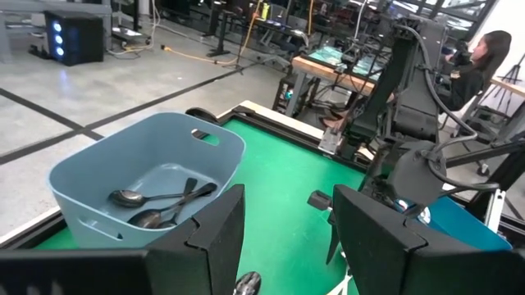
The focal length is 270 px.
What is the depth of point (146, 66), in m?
3.234
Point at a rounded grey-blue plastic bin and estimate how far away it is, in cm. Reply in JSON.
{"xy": [144, 160], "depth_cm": 49.5}
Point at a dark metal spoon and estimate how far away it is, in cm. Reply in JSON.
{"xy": [146, 220], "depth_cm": 40.5}
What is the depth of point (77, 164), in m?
0.348
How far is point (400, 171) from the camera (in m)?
0.315
